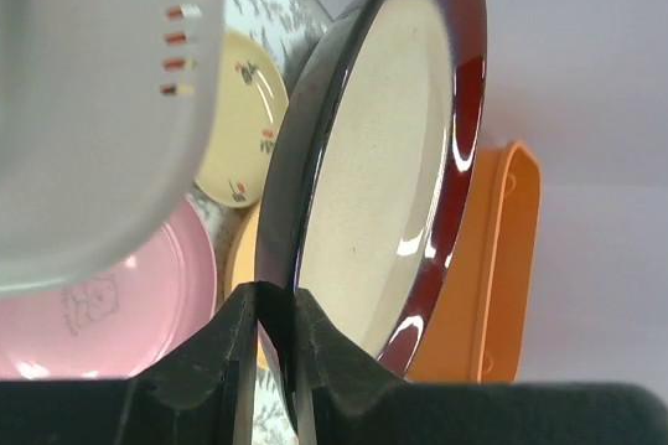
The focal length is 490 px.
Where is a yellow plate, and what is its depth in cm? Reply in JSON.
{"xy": [252, 92], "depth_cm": 46.3}
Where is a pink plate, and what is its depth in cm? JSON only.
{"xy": [103, 327], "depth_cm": 36.4}
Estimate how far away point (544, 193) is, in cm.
90.2
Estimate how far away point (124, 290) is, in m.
0.375
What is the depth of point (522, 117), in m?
0.690
